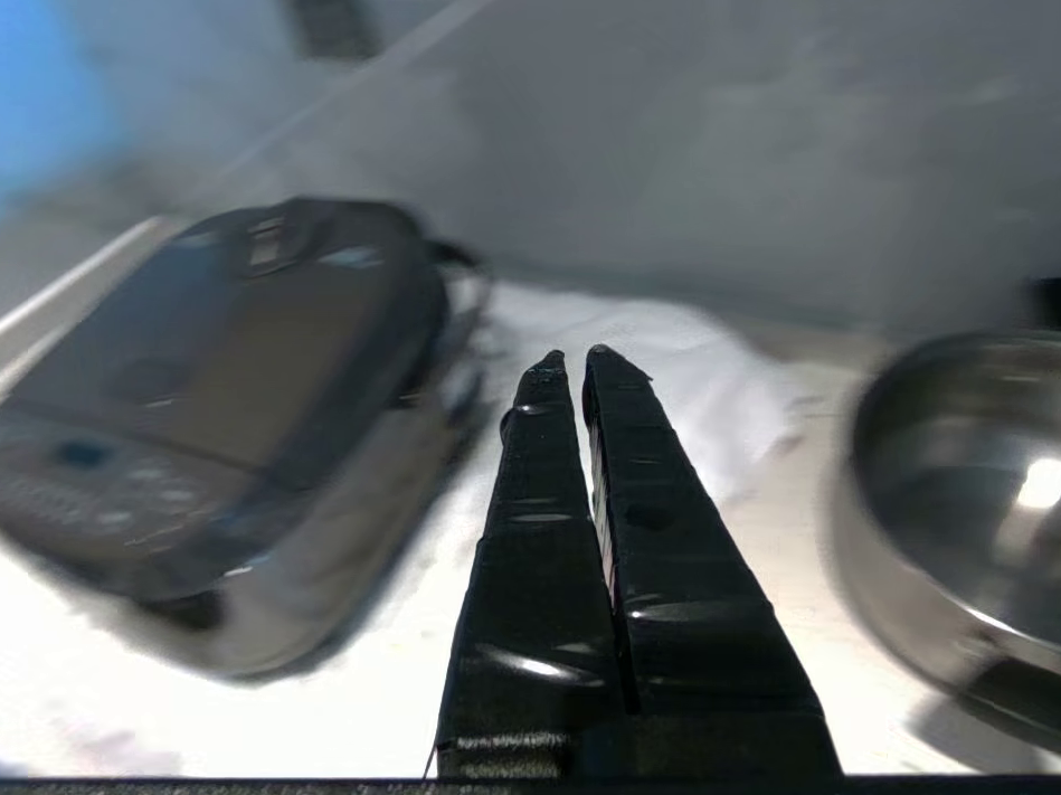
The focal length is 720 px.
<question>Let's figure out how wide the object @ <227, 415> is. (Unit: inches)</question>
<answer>11.3 in</answer>
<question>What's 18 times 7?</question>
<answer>It's 126</answer>
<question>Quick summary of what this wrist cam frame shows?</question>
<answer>A black two-finger gripper points at a white cloth on a light surface, with a blurry dark rounded case-like object on the left and a shiny metal pot on the right.</answer>
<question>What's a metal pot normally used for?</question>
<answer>It's normally used for cooking food on a stove.</answer>
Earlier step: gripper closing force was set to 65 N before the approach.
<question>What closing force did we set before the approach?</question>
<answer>The closing force was set to 65 N.</answer>
